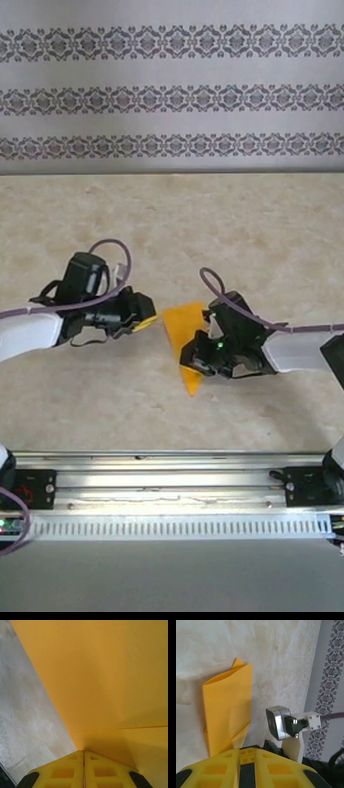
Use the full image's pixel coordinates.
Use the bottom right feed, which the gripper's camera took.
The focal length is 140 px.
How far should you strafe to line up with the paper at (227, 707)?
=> Looks like 1.0 inches to the left.
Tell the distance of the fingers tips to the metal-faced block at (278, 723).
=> Looks like 3.6 inches.
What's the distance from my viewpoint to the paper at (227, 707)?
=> Its depth is about 7.0 inches.
